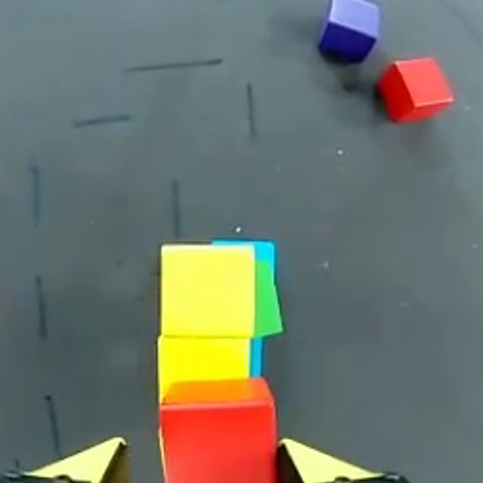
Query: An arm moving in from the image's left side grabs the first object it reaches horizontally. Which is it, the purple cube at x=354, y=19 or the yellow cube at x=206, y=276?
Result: the yellow cube
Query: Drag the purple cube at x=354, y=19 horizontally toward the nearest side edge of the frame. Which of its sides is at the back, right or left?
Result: left
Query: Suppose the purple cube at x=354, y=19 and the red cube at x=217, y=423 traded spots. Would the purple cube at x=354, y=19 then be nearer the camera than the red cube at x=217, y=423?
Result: yes
